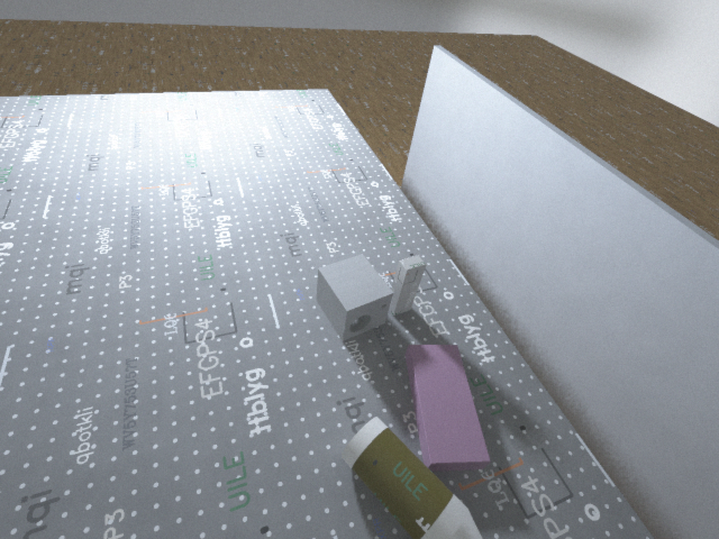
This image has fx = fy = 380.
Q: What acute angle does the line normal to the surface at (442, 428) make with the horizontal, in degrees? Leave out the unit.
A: 90
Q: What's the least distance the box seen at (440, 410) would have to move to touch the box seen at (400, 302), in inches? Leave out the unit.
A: 2.4
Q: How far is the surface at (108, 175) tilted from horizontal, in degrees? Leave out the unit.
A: 0
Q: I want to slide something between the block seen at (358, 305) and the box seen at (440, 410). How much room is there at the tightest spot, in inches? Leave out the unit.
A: 2.1
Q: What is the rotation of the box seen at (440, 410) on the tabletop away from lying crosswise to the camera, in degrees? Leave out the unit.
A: 86
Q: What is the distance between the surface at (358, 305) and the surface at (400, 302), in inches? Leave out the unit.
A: 3.2
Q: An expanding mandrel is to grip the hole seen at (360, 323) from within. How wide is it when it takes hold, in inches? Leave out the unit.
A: 1.3
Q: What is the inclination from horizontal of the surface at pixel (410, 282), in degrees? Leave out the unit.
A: 90
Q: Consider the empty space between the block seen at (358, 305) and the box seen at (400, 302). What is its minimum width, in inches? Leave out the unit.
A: 0.6
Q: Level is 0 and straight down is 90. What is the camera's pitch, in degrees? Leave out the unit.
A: 46
